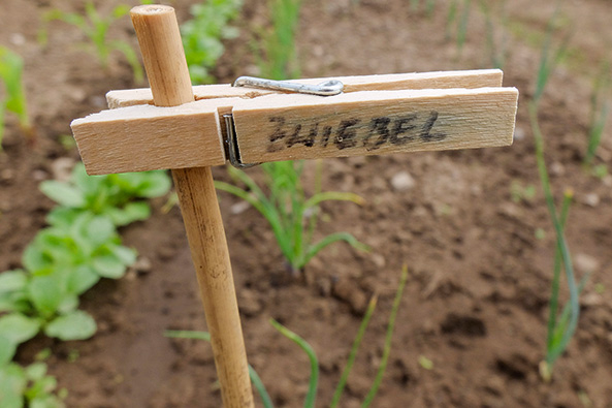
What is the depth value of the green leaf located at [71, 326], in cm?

The z-distance from the camera to the green leaf located at [71, 326] is 22.6 centimetres.

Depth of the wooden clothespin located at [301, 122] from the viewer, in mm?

The wooden clothespin located at [301, 122] sits 109 millimetres from the camera.

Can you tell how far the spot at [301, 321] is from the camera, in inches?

Measured from the camera, the spot at [301, 321] is 9.4 inches away.

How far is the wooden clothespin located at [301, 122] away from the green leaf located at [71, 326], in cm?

The direct distance between the wooden clothespin located at [301, 122] and the green leaf located at [71, 326] works out to 15.7 centimetres.

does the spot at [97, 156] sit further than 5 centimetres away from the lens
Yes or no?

yes

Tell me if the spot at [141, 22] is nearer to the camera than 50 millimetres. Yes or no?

no

